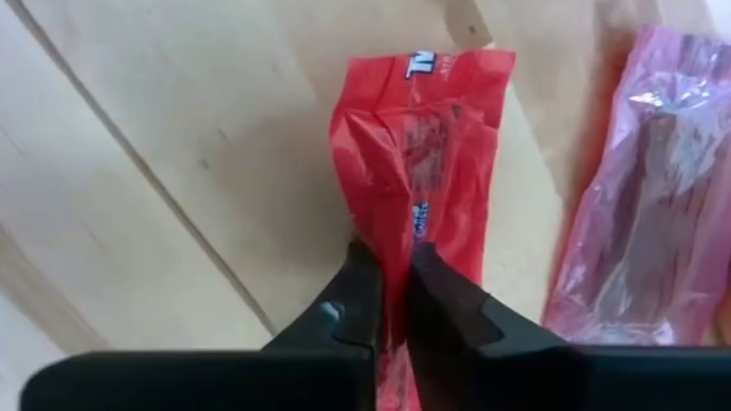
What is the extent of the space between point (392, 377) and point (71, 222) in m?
0.083

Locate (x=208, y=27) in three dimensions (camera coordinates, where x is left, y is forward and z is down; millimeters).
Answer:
(35, 92, -39)

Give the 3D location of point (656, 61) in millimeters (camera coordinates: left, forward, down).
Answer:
(-78, 113, -39)

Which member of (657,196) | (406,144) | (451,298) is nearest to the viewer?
(451,298)

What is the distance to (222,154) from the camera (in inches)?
3.93

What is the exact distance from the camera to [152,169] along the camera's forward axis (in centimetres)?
9.8

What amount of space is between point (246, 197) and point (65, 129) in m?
0.042

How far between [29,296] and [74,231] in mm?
20

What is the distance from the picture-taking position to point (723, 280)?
13.5 cm

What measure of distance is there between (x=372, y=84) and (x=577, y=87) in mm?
58

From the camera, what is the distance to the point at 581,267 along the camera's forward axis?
125 mm

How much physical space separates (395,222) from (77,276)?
0.257ft

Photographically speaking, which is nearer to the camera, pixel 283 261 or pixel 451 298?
pixel 451 298

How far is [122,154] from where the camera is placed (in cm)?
9.6

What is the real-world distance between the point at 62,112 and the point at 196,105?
0.028 m

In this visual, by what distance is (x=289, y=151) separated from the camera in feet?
0.337

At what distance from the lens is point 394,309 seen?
3.67 inches

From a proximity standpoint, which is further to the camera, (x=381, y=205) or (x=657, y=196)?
(x=657, y=196)

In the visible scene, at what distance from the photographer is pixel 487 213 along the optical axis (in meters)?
0.108

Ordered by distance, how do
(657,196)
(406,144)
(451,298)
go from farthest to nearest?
(657,196), (406,144), (451,298)

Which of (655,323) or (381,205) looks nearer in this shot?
(381,205)

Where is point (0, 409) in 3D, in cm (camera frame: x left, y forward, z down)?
(9.3, 10.7, 5.2)

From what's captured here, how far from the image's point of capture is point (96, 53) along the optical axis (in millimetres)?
89
